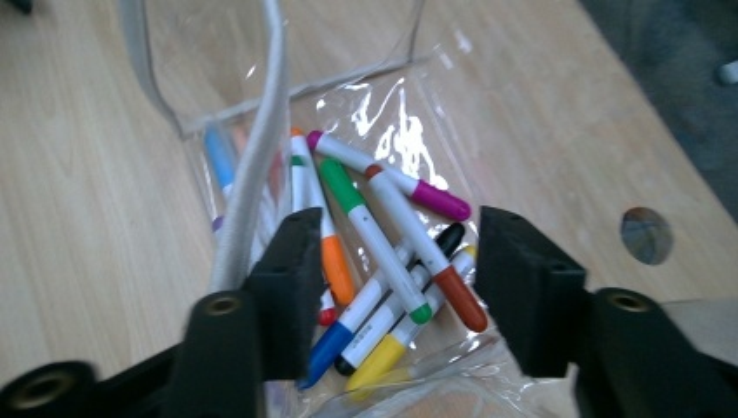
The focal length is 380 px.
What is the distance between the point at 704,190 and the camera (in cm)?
33.5

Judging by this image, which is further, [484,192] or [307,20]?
[307,20]

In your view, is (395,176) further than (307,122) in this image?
No

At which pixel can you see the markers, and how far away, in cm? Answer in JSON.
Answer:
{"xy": [383, 253], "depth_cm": 26.0}

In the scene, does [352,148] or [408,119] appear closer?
[352,148]

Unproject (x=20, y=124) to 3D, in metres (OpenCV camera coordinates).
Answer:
(-0.251, -0.061, 0.271)

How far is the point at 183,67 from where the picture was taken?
0.985ft

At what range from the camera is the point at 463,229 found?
0.279 m

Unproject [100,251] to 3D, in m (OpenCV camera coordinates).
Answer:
(-0.182, 0.029, 0.255)

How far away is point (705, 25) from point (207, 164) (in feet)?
5.756

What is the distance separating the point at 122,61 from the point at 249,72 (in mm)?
97

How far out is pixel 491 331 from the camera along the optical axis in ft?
0.900

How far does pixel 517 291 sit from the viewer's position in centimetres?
8.1

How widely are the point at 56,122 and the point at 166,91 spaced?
3.09 inches

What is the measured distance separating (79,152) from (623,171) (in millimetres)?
437

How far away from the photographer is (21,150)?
0.266 m

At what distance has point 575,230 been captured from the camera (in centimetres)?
30.7

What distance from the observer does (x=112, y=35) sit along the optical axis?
0.300 meters
